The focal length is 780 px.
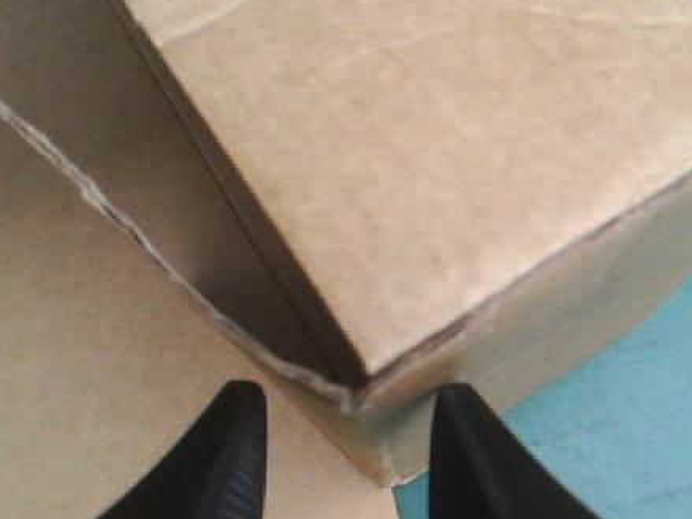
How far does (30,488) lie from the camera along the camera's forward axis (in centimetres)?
26.5

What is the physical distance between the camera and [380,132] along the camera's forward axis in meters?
0.10

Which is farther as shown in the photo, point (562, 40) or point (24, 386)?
point (24, 386)

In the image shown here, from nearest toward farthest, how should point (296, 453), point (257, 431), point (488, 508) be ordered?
1. point (488, 508)
2. point (257, 431)
3. point (296, 453)

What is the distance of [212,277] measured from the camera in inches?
11.16

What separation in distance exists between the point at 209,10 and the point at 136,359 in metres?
0.20

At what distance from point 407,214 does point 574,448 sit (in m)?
0.19

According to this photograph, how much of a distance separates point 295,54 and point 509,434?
5.6cm

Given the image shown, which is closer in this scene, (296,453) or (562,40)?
(562,40)

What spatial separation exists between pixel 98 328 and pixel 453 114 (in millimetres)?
215

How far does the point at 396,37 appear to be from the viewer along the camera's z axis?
100mm

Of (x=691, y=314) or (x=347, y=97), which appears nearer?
(x=347, y=97)

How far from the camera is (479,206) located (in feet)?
0.30

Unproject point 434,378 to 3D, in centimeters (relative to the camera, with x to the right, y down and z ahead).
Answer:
(1.2, 1.6, 10.6)

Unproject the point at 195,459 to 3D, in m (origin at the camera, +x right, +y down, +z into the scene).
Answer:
(-0.018, 0.023, 0.093)

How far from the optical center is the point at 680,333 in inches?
10.61

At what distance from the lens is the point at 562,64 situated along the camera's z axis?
3.88 inches

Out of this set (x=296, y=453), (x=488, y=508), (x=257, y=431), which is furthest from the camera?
(x=296, y=453)

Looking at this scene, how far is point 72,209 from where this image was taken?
0.972 ft

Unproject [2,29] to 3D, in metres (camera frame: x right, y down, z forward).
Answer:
(-0.142, -0.096, 0.323)

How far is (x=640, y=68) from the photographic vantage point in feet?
0.32

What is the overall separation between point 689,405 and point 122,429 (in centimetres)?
18.9

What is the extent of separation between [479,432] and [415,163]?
0.04m
